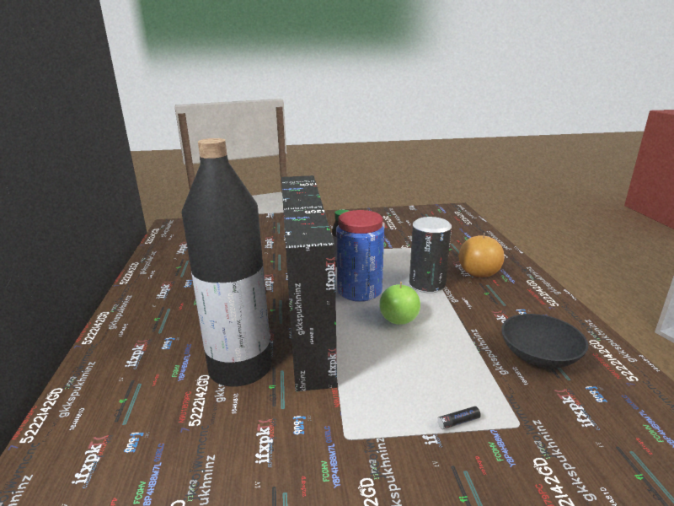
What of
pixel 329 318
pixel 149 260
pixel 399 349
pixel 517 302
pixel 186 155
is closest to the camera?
pixel 329 318

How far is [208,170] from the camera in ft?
1.66

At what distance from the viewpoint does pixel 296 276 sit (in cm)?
52.1

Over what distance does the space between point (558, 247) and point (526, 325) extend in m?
2.09

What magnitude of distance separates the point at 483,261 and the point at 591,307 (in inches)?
57.01

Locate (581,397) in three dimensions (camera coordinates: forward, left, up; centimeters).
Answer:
(57.6, -30.7, -18.2)

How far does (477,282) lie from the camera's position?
847 millimetres

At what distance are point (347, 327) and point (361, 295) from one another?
0.08 metres

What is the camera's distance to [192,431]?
535 mm

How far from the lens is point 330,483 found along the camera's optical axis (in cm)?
47.0

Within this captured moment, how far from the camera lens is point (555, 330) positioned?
67.6 cm

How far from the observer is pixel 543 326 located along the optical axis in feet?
2.25

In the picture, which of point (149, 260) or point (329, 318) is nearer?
point (329, 318)

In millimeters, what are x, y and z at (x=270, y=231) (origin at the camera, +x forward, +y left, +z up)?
(1086, 159, 51)

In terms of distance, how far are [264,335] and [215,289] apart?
100mm

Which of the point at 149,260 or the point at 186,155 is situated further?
the point at 186,155

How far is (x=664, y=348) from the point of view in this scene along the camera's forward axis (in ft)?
5.64
